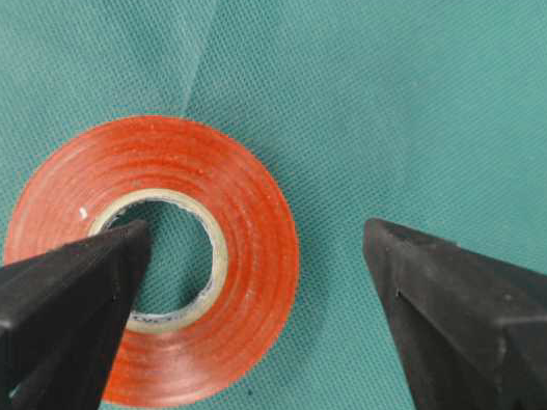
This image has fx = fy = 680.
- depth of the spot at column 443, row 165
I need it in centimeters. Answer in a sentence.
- The spot at column 443, row 165 is at a depth of 20.4 centimeters.
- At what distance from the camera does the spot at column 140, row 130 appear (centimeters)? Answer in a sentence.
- From the lens, the spot at column 140, row 130 is about 17.2 centimeters away.
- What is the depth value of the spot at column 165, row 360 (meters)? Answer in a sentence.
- The estimated depth of the spot at column 165, row 360 from the camera is 0.170 meters.
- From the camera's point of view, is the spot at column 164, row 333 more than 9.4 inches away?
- No.
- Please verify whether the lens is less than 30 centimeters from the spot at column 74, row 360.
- Yes.
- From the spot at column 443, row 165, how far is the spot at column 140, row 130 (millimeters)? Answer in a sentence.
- The vector from the spot at column 443, row 165 to the spot at column 140, row 130 has a length of 91 millimeters.
